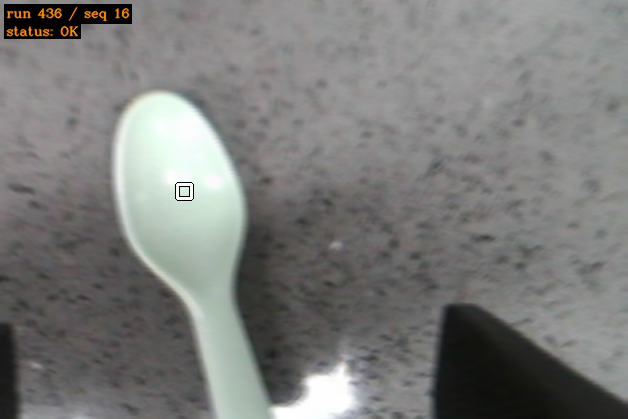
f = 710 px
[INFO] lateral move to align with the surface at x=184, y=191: left: 1 centimetre
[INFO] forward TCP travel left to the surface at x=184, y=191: 8 centimetres
